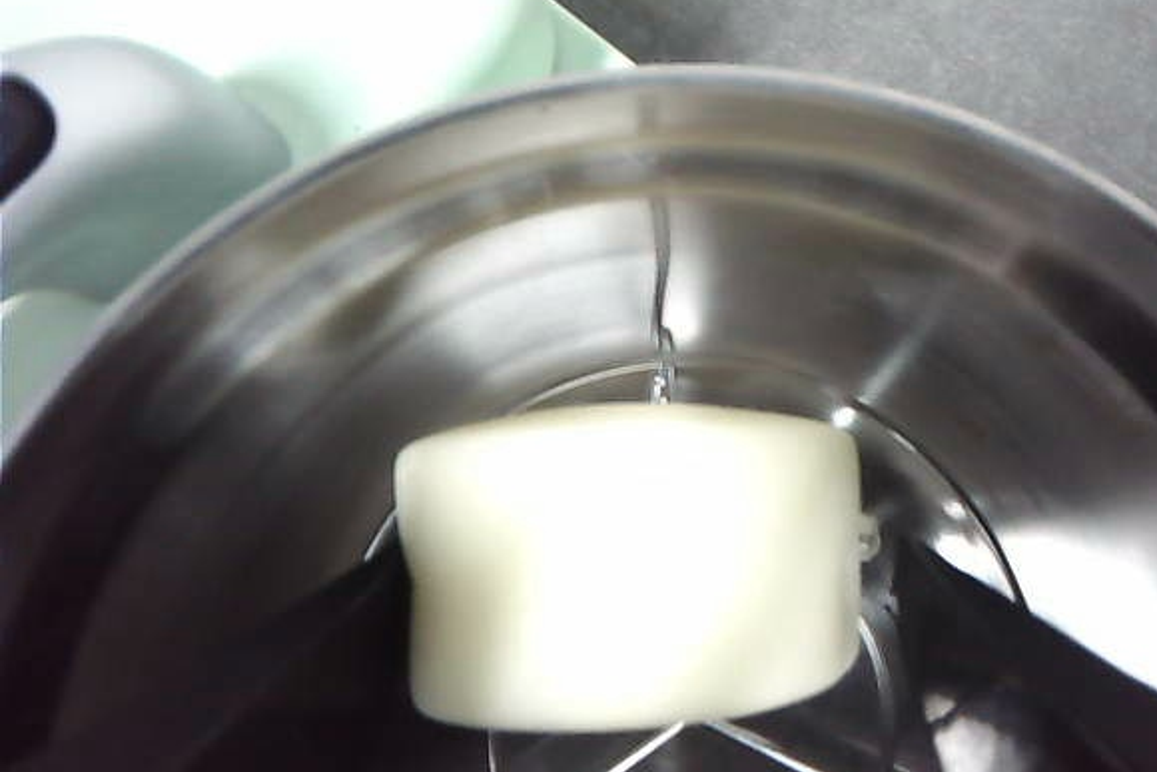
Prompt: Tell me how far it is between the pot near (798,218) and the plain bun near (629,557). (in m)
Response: 0.043

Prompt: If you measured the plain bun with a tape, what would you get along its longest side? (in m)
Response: 0.055

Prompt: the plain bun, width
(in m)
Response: 0.034

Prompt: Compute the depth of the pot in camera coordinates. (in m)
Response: 0.104

